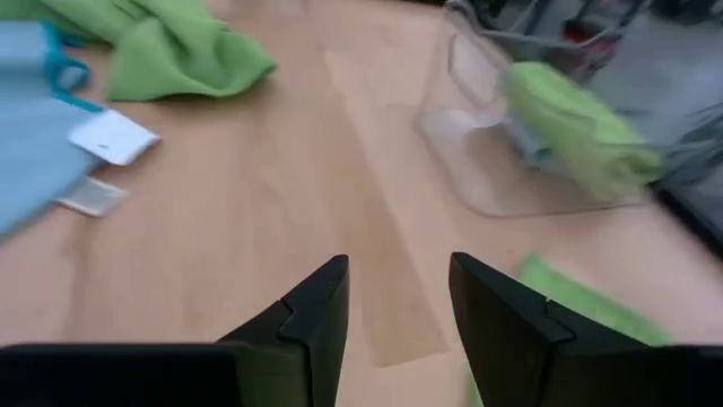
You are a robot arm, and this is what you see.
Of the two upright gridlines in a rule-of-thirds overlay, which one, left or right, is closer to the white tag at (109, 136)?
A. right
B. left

B

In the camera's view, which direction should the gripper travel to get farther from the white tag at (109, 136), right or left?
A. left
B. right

B

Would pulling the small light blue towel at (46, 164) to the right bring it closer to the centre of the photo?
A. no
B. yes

B

